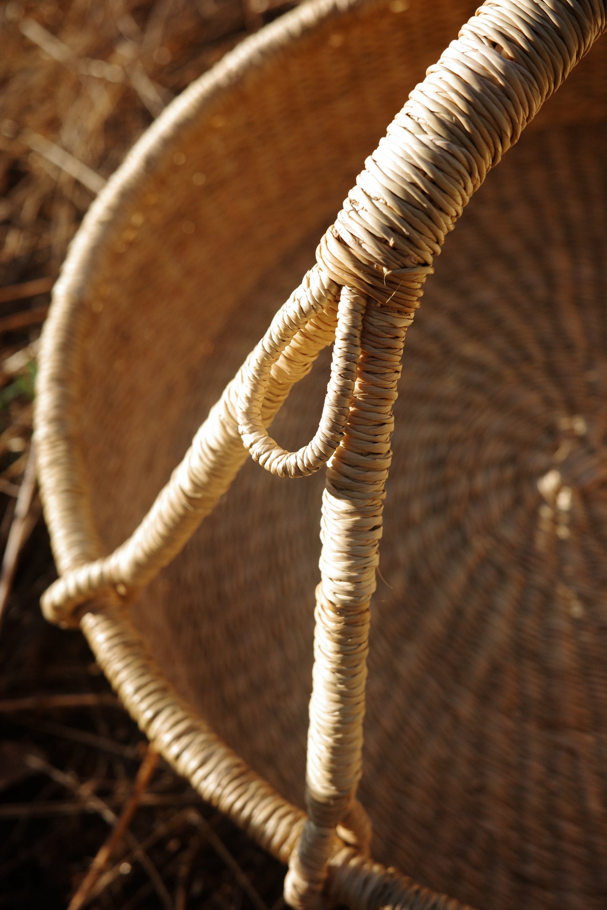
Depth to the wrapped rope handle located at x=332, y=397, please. Approximately 10.0 inches
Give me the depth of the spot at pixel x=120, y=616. Approximately 13.8 inches
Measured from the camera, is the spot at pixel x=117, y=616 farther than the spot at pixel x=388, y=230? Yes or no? Yes
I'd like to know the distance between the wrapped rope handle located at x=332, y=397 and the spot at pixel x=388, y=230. Approximately 1.8 inches
